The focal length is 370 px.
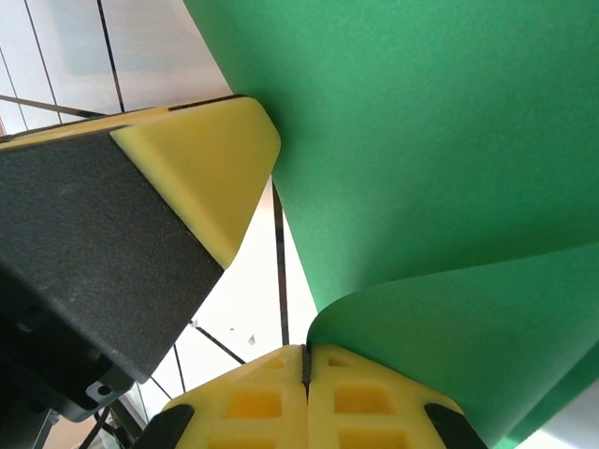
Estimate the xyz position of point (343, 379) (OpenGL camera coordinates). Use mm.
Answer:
(9, -29, -71)

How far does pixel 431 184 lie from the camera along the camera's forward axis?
75 millimetres

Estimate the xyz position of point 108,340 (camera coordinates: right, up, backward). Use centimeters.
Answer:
(-3.8, -2.3, -7.4)

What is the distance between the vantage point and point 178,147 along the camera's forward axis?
0.237 ft

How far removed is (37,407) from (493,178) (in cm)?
11.3

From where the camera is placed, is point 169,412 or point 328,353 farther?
point 328,353

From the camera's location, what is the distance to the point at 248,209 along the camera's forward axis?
0.085 m

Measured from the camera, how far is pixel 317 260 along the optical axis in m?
0.108

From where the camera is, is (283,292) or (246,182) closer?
(246,182)

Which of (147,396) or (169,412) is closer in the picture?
(169,412)

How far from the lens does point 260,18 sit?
0.091m

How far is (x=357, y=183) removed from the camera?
0.088m

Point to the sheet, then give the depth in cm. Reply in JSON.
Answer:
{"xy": [440, 140], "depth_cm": 7.1}

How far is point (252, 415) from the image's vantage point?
0.234 ft

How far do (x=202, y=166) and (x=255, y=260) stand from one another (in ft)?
0.199

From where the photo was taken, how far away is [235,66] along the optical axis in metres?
0.104

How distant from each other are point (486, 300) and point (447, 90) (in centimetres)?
3.8
